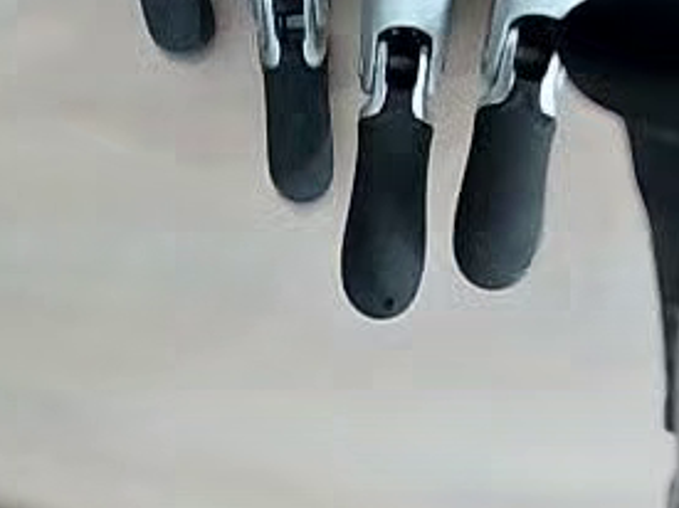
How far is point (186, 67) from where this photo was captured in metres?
0.171

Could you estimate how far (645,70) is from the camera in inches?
2.52

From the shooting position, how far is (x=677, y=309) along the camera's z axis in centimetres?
7.1

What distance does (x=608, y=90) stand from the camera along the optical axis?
6.8 cm

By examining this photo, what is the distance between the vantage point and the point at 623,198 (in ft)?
0.475

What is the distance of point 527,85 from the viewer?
12.6 centimetres

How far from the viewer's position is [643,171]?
7.3 centimetres
